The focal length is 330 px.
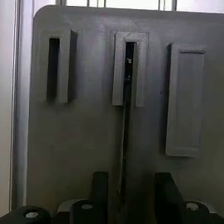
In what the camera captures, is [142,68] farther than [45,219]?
Yes

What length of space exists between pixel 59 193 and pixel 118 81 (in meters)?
0.071

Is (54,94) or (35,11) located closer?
(54,94)

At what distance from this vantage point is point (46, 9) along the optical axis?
170 mm

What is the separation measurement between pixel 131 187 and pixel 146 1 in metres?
0.103

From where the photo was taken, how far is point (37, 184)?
18.0cm

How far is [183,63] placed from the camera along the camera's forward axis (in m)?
0.165

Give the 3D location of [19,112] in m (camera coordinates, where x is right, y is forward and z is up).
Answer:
(-0.053, 0.186, 0.000)

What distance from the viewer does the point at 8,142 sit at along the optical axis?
7.35 inches

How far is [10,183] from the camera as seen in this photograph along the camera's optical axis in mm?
189

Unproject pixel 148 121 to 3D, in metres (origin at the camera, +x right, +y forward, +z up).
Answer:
(0.019, 0.176, -0.005)

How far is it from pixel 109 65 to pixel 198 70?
0.152 ft

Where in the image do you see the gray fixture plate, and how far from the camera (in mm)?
(215, 194), 181 mm

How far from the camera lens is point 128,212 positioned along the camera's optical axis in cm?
18.3

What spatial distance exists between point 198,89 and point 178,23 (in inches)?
1.45

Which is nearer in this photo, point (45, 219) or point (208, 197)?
point (45, 219)

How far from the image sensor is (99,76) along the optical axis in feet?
0.567

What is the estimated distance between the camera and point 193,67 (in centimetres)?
16.5
